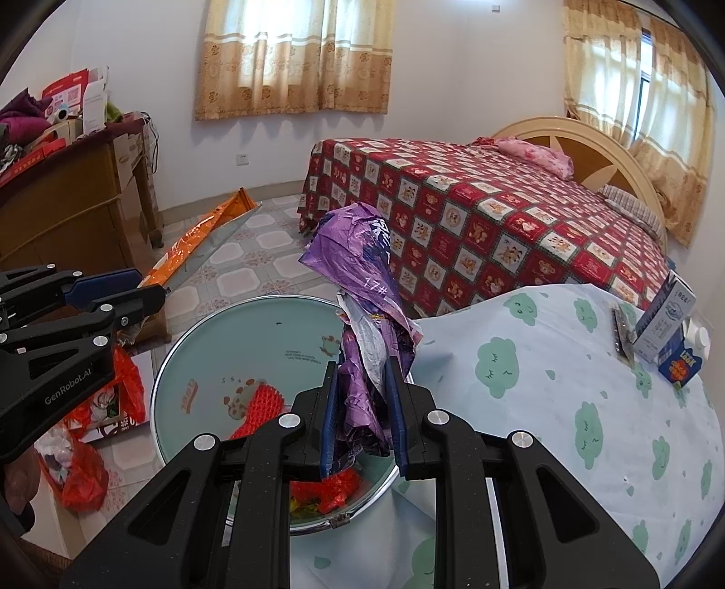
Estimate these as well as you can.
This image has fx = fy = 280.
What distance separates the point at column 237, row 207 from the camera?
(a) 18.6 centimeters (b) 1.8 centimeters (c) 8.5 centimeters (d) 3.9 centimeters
a
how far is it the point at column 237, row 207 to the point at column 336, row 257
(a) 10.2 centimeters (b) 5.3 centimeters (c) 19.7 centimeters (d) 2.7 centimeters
a
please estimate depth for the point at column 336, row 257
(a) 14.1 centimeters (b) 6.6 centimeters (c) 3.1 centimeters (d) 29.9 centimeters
a
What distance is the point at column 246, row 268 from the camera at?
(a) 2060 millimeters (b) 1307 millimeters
b
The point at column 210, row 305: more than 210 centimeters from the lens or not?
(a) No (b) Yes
a
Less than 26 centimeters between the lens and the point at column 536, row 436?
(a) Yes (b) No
a
